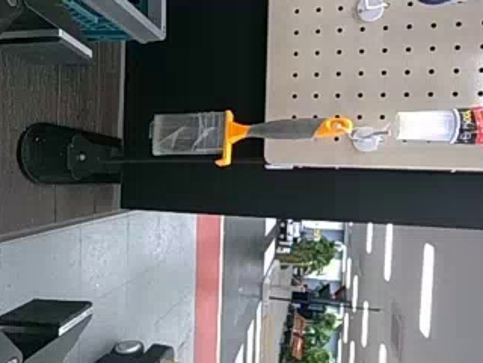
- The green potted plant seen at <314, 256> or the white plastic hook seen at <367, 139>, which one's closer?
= white plastic hook
